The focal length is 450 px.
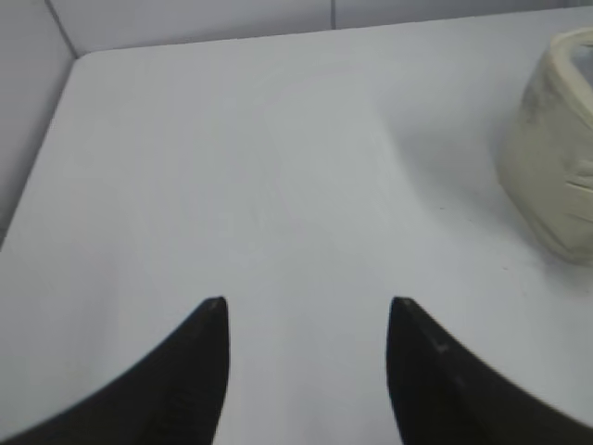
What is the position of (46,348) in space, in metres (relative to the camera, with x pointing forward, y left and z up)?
(0.381, 0.207, -0.116)

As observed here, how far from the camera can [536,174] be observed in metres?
0.400

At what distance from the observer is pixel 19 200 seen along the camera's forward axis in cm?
49.8

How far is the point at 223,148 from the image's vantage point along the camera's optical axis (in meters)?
0.531

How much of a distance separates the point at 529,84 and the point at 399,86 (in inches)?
8.42

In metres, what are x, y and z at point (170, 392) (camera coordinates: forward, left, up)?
(0.075, 0.021, -0.030)

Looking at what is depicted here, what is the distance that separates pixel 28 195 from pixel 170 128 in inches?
6.75

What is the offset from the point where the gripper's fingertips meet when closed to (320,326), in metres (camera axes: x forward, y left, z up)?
(0.259, -0.017, -0.064)

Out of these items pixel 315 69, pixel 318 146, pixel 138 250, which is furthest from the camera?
pixel 315 69

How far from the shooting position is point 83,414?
0.224 feet

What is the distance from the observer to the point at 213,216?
465 mm

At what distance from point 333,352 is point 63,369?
8.50 inches

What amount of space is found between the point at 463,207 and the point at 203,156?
0.946ft

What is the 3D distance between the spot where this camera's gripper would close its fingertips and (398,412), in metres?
0.028

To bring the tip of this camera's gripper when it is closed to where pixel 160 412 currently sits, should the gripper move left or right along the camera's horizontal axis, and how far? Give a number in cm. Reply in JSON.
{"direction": "left", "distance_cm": 2.3}

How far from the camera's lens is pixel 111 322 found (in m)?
0.393

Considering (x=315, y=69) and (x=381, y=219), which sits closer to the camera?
(x=381, y=219)

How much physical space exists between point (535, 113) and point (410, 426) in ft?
1.170

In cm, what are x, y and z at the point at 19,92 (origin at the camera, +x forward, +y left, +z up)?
(55.1, 33.1, 13.8)

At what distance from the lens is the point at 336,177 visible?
490 mm

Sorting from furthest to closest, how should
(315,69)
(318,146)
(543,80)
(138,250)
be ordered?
(315,69) > (318,146) > (138,250) > (543,80)

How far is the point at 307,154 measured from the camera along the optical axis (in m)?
0.517

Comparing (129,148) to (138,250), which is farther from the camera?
(129,148)

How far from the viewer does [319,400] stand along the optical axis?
341 millimetres

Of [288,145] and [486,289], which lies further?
[288,145]

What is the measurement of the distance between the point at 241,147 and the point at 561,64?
323 millimetres

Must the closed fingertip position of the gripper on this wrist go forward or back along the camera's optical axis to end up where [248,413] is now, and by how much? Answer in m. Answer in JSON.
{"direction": "forward", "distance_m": 0.218}
